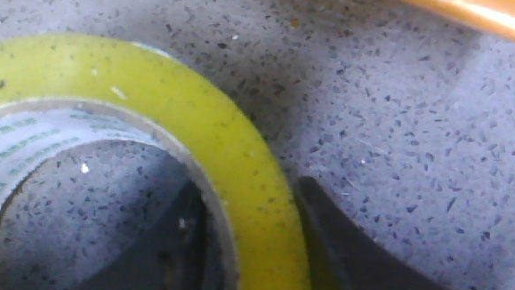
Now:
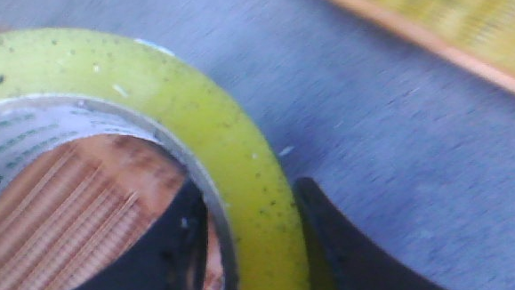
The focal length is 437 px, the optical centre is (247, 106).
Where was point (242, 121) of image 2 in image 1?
moved
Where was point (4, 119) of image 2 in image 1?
moved
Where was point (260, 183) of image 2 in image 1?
moved
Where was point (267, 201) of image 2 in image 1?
moved
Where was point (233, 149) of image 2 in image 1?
moved
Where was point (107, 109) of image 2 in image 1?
moved
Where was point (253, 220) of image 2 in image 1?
moved
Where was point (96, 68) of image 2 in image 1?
moved
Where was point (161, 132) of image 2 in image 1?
moved
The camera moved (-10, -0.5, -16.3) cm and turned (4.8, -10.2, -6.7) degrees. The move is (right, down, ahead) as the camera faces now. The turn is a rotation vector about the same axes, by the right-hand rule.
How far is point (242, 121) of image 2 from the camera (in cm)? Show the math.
Match in image 1: it moved, so can't triangulate
Depth by eye ≈ 9.8 cm
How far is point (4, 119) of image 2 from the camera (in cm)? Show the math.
Match in image 1: it moved, so can't triangulate
Depth by eye ≈ 9.8 cm
